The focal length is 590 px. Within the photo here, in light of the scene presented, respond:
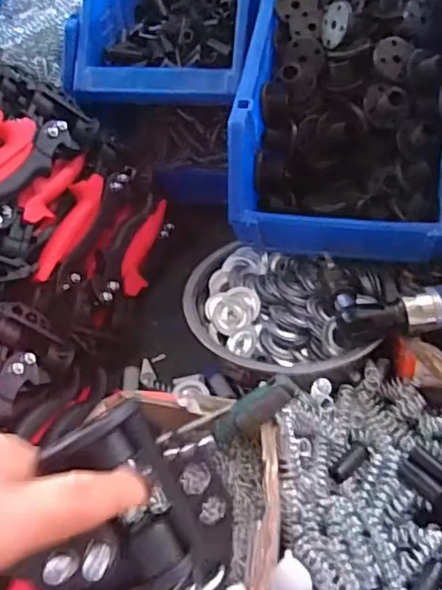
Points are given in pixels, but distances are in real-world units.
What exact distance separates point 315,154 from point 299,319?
0.16 meters

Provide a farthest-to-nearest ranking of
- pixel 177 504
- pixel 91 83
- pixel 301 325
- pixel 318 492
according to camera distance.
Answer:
1. pixel 91 83
2. pixel 301 325
3. pixel 318 492
4. pixel 177 504

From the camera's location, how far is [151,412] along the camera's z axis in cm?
45.9

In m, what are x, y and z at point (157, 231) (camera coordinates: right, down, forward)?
(-0.072, -0.072, 0.658)

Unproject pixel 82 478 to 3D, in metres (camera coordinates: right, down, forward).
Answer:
(-0.052, 0.069, 0.225)

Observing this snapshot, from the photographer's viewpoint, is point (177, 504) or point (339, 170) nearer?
point (177, 504)

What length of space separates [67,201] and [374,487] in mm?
399

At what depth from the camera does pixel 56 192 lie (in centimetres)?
58.7

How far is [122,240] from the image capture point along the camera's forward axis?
24.54 inches

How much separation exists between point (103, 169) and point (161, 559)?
44.9cm

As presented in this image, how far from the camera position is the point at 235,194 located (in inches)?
20.43

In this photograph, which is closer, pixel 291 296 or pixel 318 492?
pixel 318 492

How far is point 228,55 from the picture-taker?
627 millimetres

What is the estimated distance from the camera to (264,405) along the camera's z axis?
0.43 meters

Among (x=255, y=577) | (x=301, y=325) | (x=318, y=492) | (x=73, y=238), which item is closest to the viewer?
(x=255, y=577)

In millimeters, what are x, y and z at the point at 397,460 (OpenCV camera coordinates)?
(131, 122, 450)

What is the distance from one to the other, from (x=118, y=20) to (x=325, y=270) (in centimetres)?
43.9

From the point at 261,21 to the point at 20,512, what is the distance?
19.89 inches

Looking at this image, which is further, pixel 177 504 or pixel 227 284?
pixel 227 284

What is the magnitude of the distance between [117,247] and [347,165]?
0.24 meters

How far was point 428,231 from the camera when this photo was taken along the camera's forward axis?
0.49m

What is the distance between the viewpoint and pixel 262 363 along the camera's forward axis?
0.50 meters

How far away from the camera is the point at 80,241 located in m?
0.59
